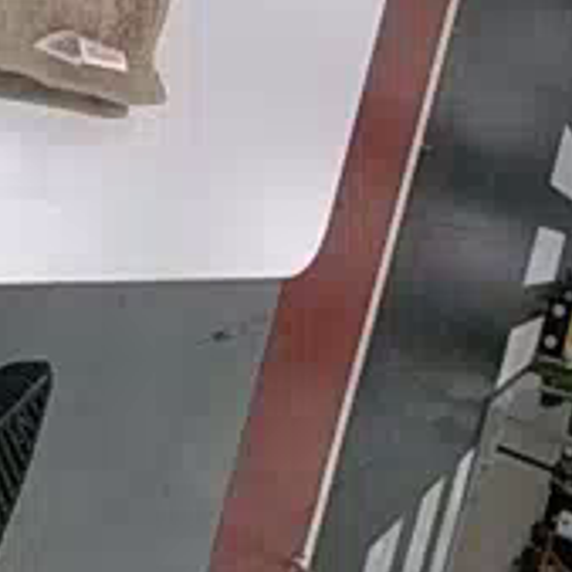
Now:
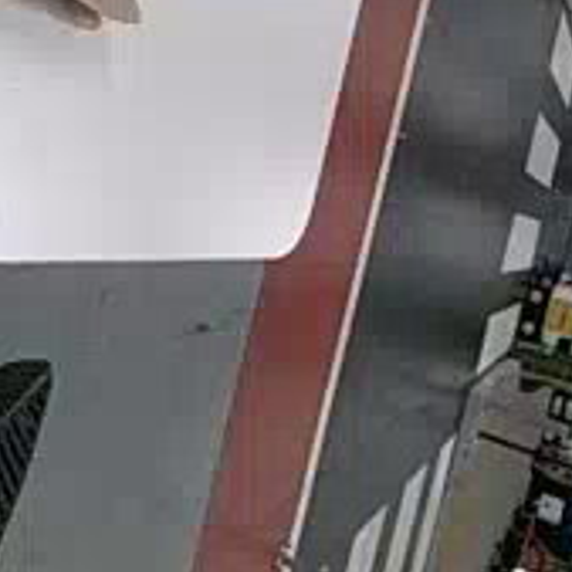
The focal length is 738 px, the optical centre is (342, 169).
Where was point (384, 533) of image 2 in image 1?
[399, 546]
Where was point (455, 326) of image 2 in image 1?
[476, 339]
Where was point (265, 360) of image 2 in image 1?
[283, 369]
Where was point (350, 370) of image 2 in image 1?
[368, 381]
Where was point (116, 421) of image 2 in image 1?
[132, 427]
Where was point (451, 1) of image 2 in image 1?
[478, 11]
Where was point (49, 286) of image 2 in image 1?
[68, 290]
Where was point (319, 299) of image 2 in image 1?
[339, 309]
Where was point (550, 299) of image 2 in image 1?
out of view
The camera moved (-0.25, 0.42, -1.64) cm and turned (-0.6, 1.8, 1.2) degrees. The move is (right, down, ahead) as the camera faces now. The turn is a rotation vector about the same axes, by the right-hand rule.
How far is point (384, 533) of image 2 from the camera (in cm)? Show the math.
Match in image 1: (399, 546)
Lens distortion: small
Without the rotation = (399, 546) rotated by (0.6, -1.8, -1.2) degrees = (383, 535)
Shift in y = 535 − 533 = 2 px, too small to triangulate
Depth ≈ 466.6 cm
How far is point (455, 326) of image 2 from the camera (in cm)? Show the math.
Match in image 1: (476, 339)
Lens distortion: small
Without the rotation = (476, 339) rotated by (0.6, -1.8, -1.2) degrees = (455, 327)
Shift in y = 327 − 326 = 1 px, too small to triangulate
Depth ≈ 539.3 cm
